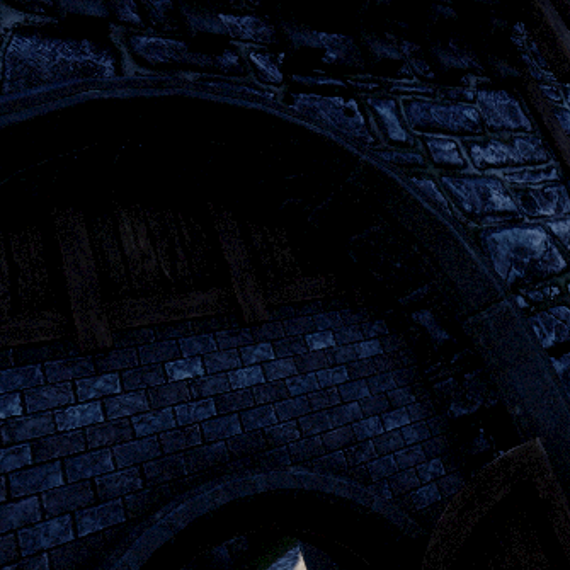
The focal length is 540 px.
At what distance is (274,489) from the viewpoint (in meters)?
3.94

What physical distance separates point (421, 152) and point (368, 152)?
3.35 feet

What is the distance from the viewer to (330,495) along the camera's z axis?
13.6ft

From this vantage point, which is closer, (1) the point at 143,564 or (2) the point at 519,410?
(1) the point at 143,564

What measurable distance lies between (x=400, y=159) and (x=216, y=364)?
2.55 meters

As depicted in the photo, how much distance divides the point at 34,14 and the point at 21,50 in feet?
1.24

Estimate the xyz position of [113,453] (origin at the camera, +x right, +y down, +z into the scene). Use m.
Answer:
(-1.21, 1.17, 3.73)

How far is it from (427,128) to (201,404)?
139 inches

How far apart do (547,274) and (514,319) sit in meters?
1.22

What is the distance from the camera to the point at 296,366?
15.7 feet

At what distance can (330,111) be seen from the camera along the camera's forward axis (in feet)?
16.2

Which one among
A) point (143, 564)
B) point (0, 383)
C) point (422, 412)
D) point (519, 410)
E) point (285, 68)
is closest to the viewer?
point (143, 564)

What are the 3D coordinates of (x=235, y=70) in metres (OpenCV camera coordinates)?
(-0.43, -1.80, 4.53)

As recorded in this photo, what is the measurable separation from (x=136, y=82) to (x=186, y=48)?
0.92 m

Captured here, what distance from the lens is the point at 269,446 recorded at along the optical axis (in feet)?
14.3

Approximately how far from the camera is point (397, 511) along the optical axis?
172 inches

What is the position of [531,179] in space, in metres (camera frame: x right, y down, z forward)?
(2.67, -1.16, 6.14)

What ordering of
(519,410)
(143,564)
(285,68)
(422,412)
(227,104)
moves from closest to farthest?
(143,564)
(227,104)
(519,410)
(285,68)
(422,412)

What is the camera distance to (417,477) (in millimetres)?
4946

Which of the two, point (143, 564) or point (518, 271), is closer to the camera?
point (143, 564)

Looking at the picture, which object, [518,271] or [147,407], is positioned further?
[518,271]

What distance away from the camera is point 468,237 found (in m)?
4.72

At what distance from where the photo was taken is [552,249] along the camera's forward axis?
18.9 ft
